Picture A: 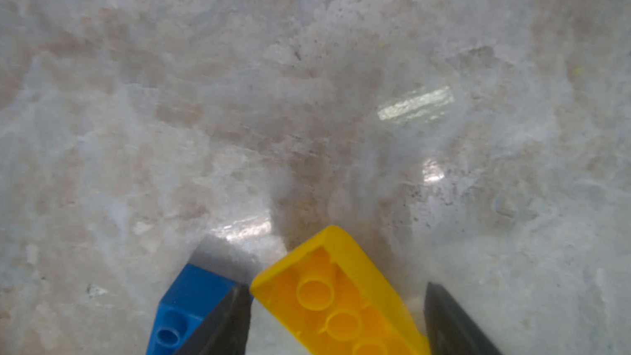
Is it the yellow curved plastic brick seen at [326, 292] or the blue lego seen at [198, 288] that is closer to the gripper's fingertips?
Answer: yellow curved plastic brick
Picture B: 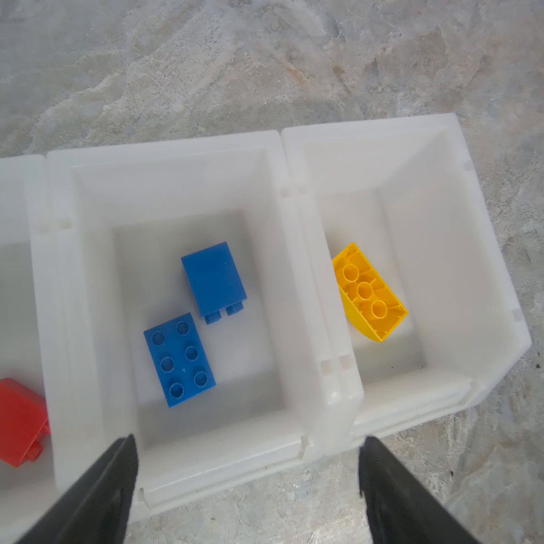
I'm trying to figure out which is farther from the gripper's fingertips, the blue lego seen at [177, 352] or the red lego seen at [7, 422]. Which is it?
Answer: red lego
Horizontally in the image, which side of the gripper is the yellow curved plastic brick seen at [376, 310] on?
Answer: right
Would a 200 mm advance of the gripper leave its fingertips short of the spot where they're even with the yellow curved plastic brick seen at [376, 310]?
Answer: no
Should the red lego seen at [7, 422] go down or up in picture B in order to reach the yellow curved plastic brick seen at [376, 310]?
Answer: up
